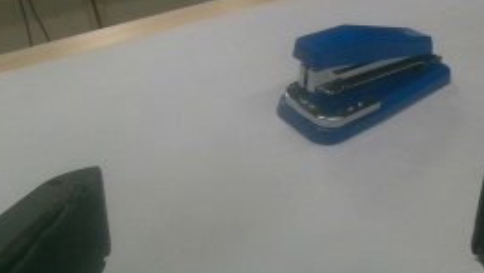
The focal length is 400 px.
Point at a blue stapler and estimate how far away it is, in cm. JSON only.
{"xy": [370, 68], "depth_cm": 26.6}
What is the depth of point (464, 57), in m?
0.330
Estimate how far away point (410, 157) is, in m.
0.239
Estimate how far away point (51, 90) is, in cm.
31.7
